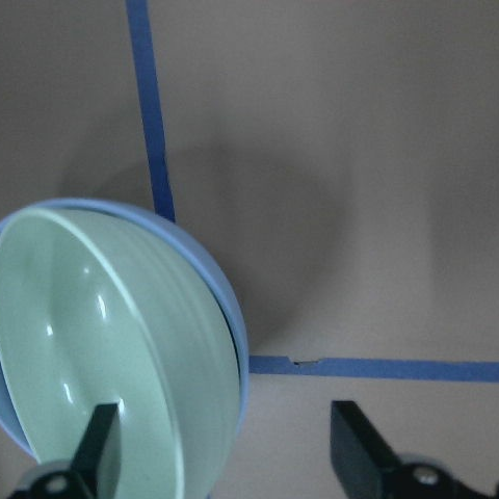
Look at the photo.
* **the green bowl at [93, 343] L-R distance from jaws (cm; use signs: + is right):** -6.1
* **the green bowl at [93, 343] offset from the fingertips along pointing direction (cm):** 8.5
